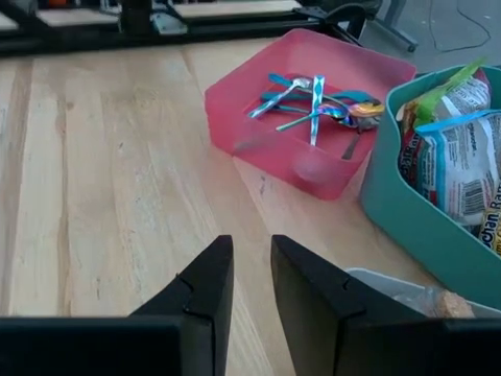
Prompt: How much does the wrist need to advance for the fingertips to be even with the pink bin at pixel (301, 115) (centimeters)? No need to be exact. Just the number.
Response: 38

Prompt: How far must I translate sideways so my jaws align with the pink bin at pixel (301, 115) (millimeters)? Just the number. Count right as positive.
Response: +105

